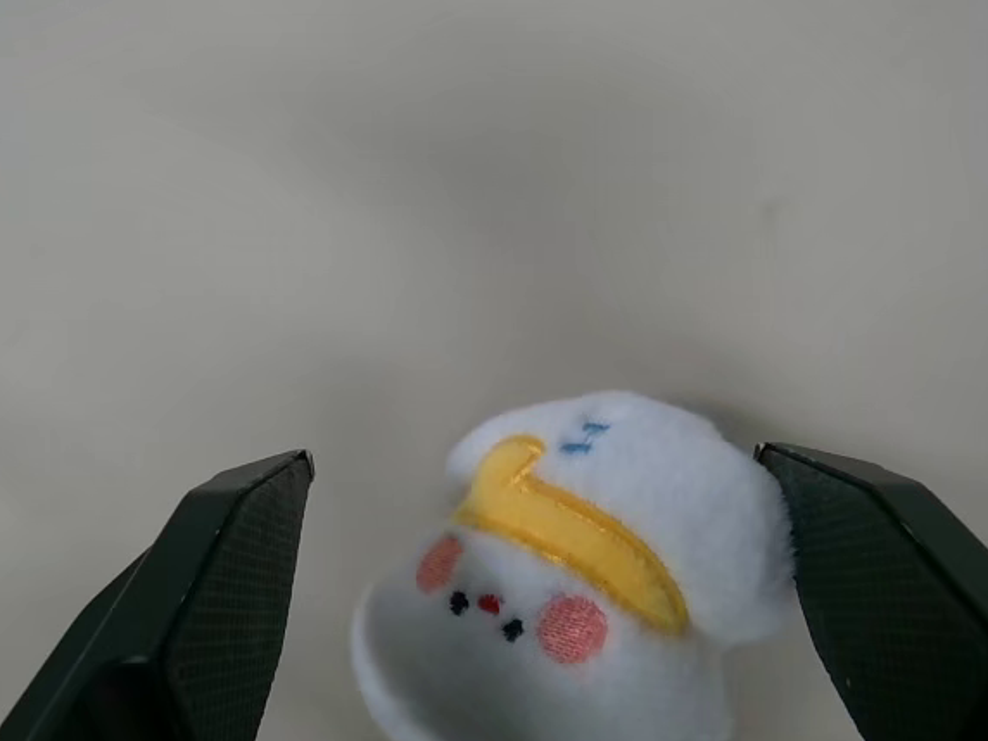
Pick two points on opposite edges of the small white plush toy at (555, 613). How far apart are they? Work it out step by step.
Physical size: about 5.0 cm
Edges: (419, 555), (722, 684)
Size in pixels = sqrt((722 - 419)^2 + (684 - 555)^2) = 329 px
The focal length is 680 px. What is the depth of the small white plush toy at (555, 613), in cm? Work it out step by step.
Distance = focal length * physical size / size in pixels = 680 * 5.0 / 329 = 10.3 cm
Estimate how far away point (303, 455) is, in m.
0.114
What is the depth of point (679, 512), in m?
0.100
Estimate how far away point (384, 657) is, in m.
0.101
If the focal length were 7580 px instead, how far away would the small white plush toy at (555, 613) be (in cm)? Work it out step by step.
Distance = focal length * physical size / size in pixels = 7580 * 5.0 / 329 = 115.2 cm
